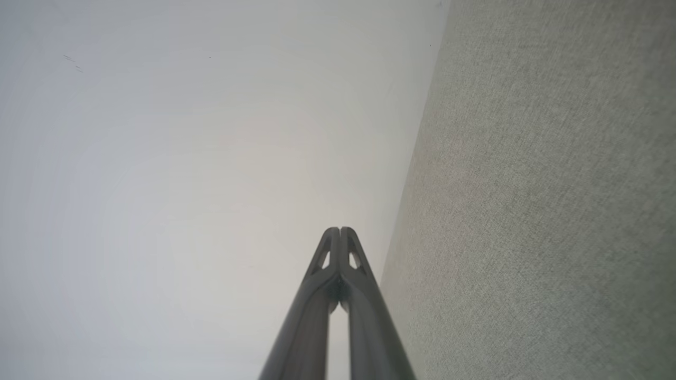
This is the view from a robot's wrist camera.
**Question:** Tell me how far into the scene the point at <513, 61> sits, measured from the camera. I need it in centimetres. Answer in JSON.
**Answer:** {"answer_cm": 17.9}

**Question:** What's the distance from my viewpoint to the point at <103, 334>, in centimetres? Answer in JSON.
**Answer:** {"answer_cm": 66.5}

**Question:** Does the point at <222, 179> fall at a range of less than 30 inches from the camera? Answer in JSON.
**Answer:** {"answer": true}

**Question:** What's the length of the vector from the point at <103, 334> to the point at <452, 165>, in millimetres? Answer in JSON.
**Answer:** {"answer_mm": 933}

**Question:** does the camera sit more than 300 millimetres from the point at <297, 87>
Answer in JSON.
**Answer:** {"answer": true}

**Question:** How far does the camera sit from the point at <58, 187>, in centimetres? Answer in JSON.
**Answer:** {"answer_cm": 50.6}

